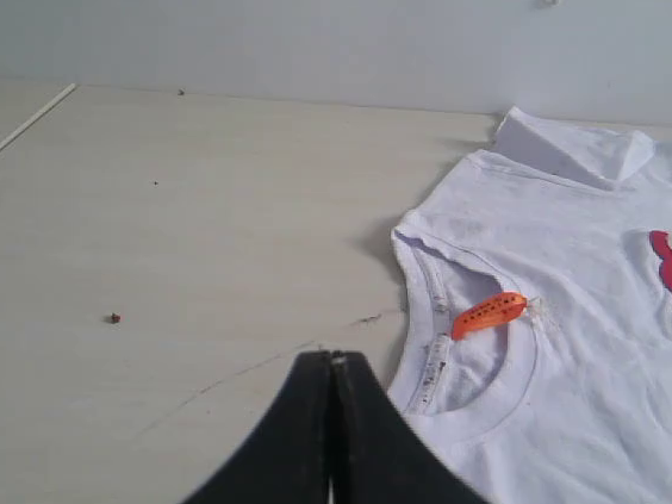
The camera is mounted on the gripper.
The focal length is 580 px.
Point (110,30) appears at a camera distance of 64.1 centimetres.
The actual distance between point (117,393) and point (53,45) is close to 49.6 centimetres.
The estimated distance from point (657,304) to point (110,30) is 59.2 centimetres.
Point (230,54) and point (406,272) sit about 36.6 centimetres from each other.
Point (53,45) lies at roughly 65.9 centimetres from the camera.
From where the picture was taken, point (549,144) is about 59.9 centimetres away.
